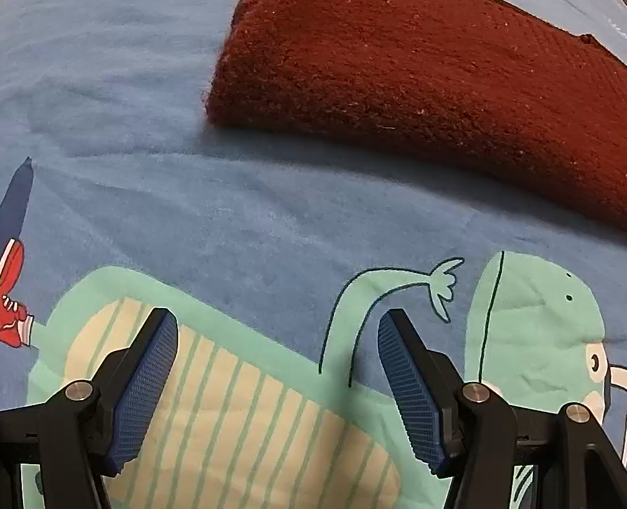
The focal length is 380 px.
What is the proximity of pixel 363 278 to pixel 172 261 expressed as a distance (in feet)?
0.248

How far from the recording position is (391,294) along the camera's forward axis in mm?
151

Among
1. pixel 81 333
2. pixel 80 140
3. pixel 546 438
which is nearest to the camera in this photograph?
pixel 546 438

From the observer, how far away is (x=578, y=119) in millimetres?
176

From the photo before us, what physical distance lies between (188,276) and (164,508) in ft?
0.296

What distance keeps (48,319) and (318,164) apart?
0.440 ft

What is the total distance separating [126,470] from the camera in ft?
0.359

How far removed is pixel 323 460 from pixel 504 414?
7.4cm

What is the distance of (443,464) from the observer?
70 mm

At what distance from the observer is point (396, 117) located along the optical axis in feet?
0.488

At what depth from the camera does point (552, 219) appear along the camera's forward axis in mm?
181

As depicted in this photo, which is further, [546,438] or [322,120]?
[322,120]

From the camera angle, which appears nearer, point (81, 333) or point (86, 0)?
point (81, 333)

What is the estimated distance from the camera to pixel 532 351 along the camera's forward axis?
150 millimetres

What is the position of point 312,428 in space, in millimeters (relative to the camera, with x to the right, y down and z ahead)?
(1, 63, 128)

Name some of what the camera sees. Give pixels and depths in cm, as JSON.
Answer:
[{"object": "folded dark-red knit sweater", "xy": [454, 70], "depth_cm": 16.2}, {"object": "blue cartoon-print bedsheet", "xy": [124, 57], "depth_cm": 18.7}]

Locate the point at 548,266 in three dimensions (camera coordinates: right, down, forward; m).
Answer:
(0.120, 0.009, 0.169)

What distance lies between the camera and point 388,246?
0.159 m
